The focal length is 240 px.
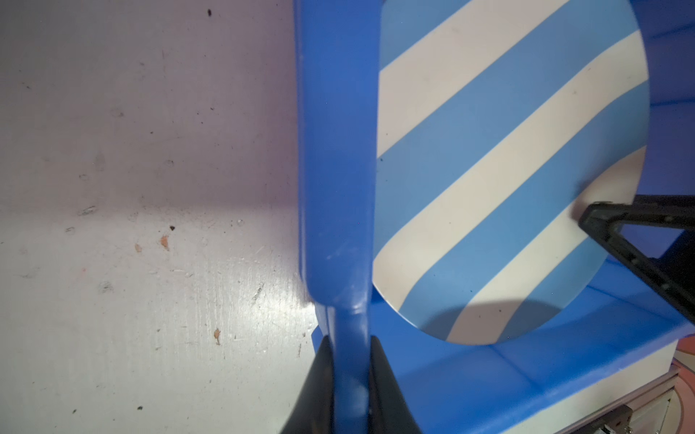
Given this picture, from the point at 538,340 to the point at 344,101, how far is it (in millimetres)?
178

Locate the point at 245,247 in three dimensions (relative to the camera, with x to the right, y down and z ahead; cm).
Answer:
(-6.4, 2.0, 15.0)

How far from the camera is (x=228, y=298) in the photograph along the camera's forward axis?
15.2 centimetres

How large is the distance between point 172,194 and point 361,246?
11.9 cm

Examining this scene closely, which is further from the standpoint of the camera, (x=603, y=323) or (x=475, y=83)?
(x=603, y=323)

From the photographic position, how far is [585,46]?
0.448 feet

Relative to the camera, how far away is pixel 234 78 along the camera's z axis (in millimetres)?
132

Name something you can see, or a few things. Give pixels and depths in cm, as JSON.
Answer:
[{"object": "blue-white striped plate", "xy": [508, 150], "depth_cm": 13.5}]

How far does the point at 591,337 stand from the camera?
15.5cm

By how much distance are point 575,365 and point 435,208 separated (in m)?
0.114

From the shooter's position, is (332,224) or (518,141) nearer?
(332,224)

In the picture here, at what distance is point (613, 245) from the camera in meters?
0.141

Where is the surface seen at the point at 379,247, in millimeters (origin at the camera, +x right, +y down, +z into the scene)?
(15, 16, 122)

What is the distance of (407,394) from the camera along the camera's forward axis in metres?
0.116

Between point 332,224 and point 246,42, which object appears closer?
point 332,224

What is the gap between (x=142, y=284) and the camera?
13.5 centimetres

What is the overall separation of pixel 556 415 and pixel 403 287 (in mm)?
408

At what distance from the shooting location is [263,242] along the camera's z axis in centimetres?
15.4
